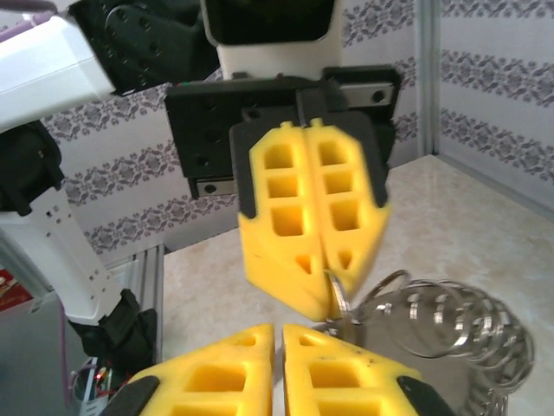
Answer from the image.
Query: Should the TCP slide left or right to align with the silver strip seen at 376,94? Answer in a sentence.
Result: Horizontally, the silver strip seen at 376,94 is offset from the gripper to the right.
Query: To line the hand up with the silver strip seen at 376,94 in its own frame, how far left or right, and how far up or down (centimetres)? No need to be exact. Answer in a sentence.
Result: In gripper coordinates, pointing the fingers straight at the silver strip seen at 376,94 calls for a shift of 4 cm to the right and 5 cm up.
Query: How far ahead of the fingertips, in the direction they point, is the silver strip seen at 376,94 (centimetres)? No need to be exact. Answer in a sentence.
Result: The along-axis distance from the fingertips to the silver strip seen at 376,94 works out to 9 cm.
